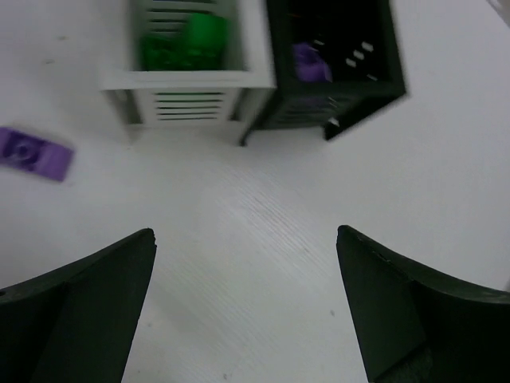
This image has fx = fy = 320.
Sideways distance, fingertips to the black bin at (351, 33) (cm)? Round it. 9 centimetres right
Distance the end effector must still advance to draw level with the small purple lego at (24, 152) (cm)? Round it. roughly 12 centimetres
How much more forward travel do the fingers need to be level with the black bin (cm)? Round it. roughly 20 centimetres
